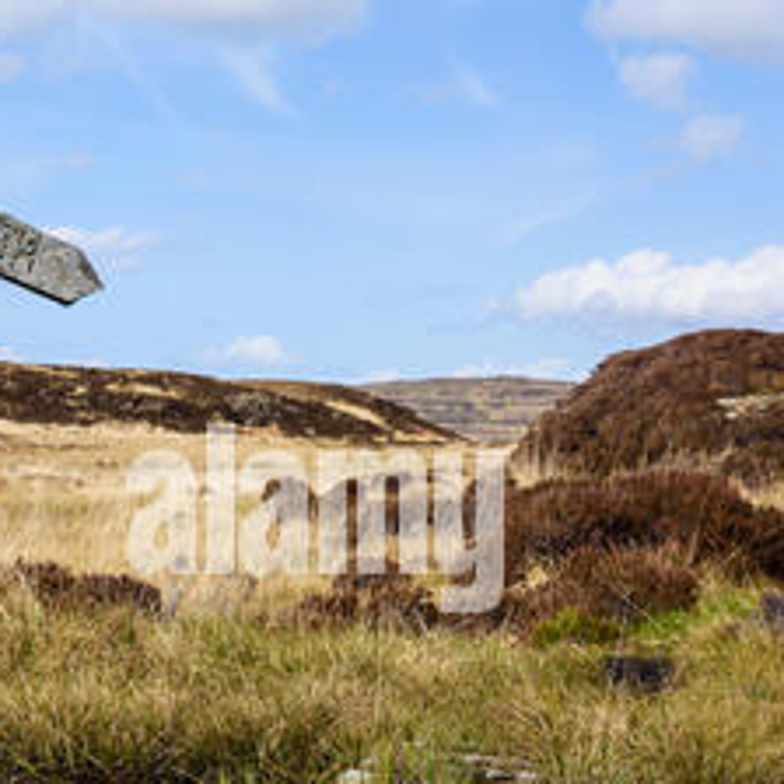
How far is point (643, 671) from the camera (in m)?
7.49
